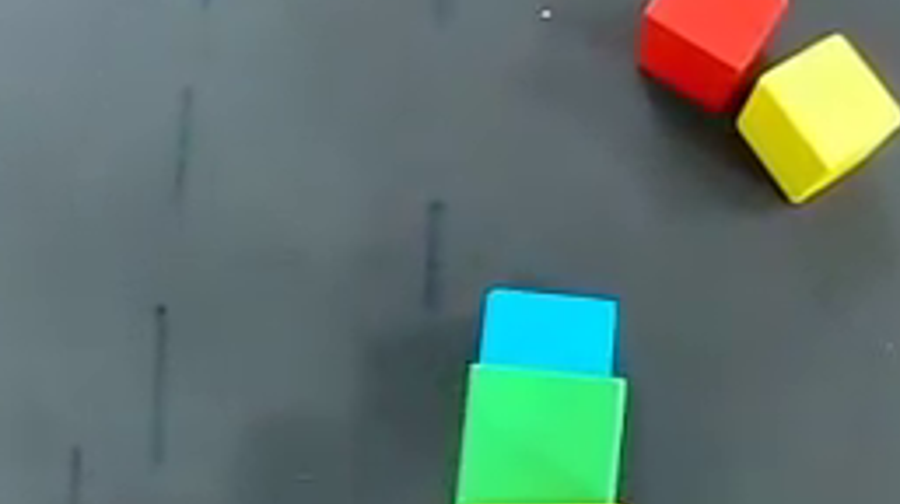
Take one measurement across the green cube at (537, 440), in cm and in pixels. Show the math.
Actual span ≈ 2.9 cm
Edge pixels: (465, 434), (618, 448)
Span in pixels = sqrt((618 - 465)^2 + (448 - 434)^2) = 154 px
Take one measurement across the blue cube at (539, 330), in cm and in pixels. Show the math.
Actual span ≈ 2.9 cm
Edge pixels: (485, 325), (614, 338)
Span in pixels = sqrt((614 - 485)^2 + (338 - 325)^2) = 130 px
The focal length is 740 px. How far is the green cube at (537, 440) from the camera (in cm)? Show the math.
Distance = focal length * actual span / span in pixels = 740 * 2.9 / 154 = 13.9 cm
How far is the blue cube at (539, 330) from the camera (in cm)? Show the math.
Distance = focal length * actual span / span in pixels = 740 * 2.9 / 130 = 16.5 cm
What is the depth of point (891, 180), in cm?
20.3
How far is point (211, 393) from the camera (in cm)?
19.9
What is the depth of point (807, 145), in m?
0.175
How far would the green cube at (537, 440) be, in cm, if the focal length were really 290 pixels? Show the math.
Distance = focal length * actual span / span in pixels = 290 * 2.9 / 154 = 5.5 cm
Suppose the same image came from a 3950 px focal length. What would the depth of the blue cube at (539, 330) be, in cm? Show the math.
Distance = focal length * actual span / span in pixels = 3950 * 2.9 / 130 = 88.1 cm
